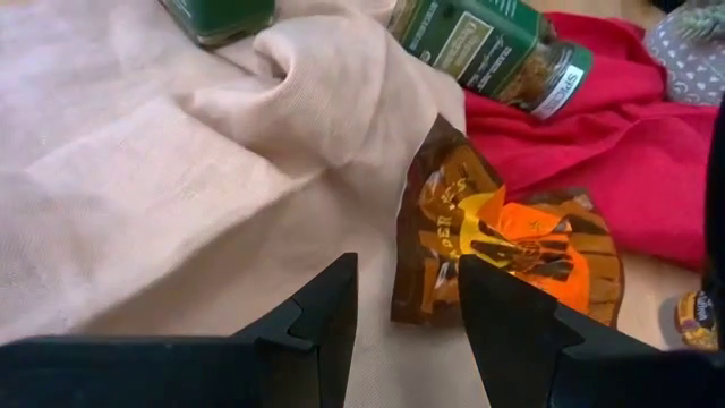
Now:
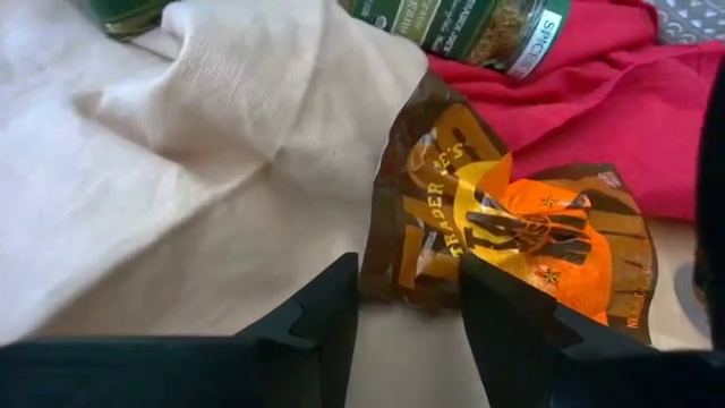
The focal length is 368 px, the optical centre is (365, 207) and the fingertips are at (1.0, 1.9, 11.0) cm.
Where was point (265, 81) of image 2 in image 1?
[344, 105]
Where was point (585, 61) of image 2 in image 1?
[600, 110]
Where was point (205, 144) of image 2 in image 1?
[286, 147]
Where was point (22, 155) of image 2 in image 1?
[143, 138]
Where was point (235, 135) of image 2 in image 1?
[313, 144]
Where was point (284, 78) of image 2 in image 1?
[358, 105]
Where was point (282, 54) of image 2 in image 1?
[357, 85]
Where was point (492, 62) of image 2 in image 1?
[518, 102]
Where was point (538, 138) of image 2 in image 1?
[551, 175]
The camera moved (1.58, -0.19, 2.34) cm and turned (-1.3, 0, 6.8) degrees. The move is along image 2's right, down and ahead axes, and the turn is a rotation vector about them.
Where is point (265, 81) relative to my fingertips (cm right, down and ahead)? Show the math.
In image 1: (344, 105)
Lens distortion: small
Corrected for the turn = (344, 105) rotated by (1.3, 0, -6.8) degrees = (331, 99)
Disparity in x = 331 - 265 = 66 px
Pixels from centre = 331 - 365 = -34 px
Depth = (focal length * move right - pixels from centre * move ahead) / disparity = (368 * 1.58 - (-34) * 2.34) / 66 = (581.44 - (-79.56)) / 66 = 661 / 66 = 10.0 cm
Right of the camera = (x - centre x) * depth / focal length = (265 - 365) * 10.0 / 368 = -2.7 cm
Down from the camera = (y - centre y) * depth / focal length = (81 - 207) * 10.0 / 368 = -3.4 cm
From the fingertips = (right, down, depth) - fingertips = (-2.7, -3.4, 10.0) - (1.0, 1.9, 11.0) = (-3.7, -5.3, -1.0) cm
Would closing now pinch that exact spot? no
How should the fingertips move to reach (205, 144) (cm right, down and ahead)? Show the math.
In image 1: (286, 147)
Lens distortion: small
Corrected for the turn = (286, 147) rotated by (1.3, 0, -6.8) degrees = (279, 148)
Disparity in x = 279 - 205 = 74 px
Pixels from centre = 279 - 365 = -86 px
Depth = (focal length * move right - pixels from centre * move ahead) / disparity = (368 * 1.58 - (-86) * 2.34) / 74 = (581.44 - (-201.24)) / 74 = 782.68 / 74 = 10.6 cm
Right of the camera = (x - centre x) * depth / focal length = (205 - 365) * 10.6 / 368 = -4.6 cm
Down from the camera = (y - centre y) * depth / focal length = (144 - 207) * 10.6 / 368 = -1.8 cm
From the fingertips = (right, down, depth) - fingertips = (-4.6, -1.8, 10.6) - (1.0, 1.9, 11.0) = (-5.6, -3.7, -0.4) cm
Would closing now pinch that exact spot? no
